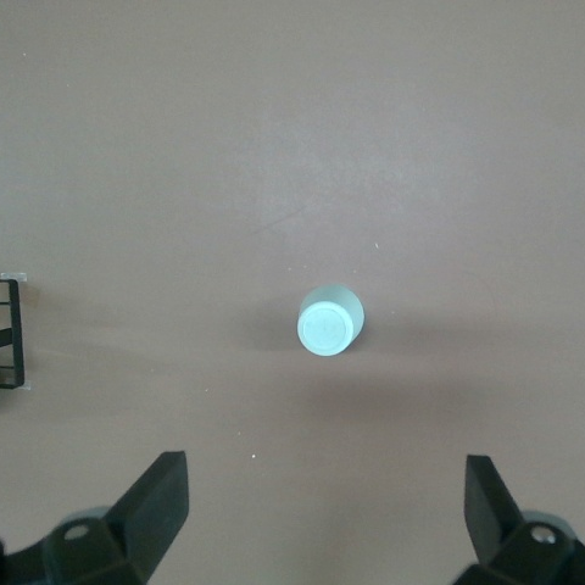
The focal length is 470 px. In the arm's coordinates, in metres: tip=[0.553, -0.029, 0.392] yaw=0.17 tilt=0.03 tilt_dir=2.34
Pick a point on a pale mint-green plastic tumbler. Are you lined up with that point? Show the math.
Pale mint-green plastic tumbler: at (329, 322)
Going straight down, the gripper lands at: (355, 322)
Offset right in the image ≈ -0.026 m
Offset up in the image ≈ 0.003 m
Image right, in the arm's axes = (cos(yaw), sin(yaw)) = (cos(0.17), sin(0.17)) = (0.986, 0.169)
Image up, in the arm's axes = (-sin(yaw), cos(yaw)) = (-0.169, 0.986)
Move = offset right · image right + offset up · image up = -0.026 · (0.986, 0.169) + 0.003 · (-0.169, 0.986) = (-0.026, -0.001) m
Target = tip + move = (0.553, -0.029) + (-0.026, -0.001) = (0.527, -0.030) m
Length of the move = √((-0.026)² + (-0.001)²) = 0.026 m
Lined up (within 0.02 m)? 0.026 ≥ 0.02, so no
